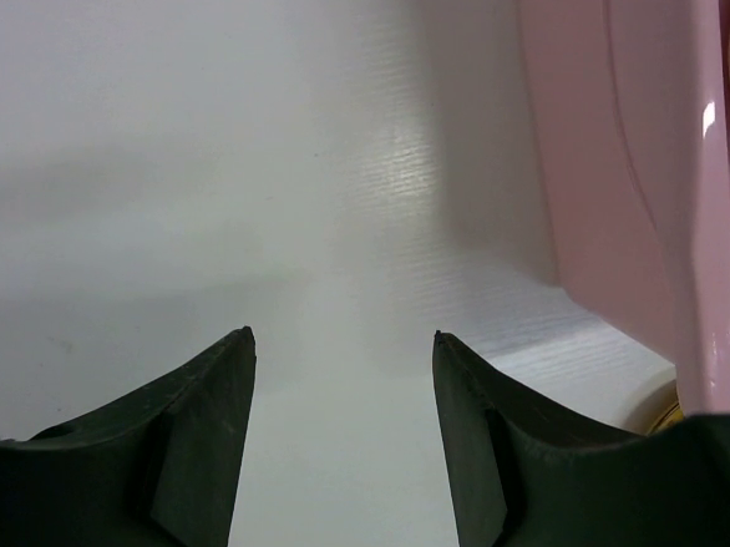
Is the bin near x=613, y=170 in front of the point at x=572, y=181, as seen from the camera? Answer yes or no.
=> Yes.
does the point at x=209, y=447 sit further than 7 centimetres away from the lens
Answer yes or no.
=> Yes.
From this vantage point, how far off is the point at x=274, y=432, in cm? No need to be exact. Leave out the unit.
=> 30
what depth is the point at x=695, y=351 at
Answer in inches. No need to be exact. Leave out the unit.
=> 6
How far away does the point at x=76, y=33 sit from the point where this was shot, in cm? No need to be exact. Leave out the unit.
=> 24
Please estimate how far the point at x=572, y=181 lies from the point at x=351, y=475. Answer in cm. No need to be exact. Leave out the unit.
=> 22
